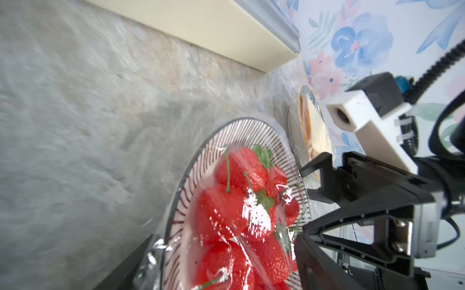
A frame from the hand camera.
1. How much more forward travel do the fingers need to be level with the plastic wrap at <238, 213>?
2 centimeters
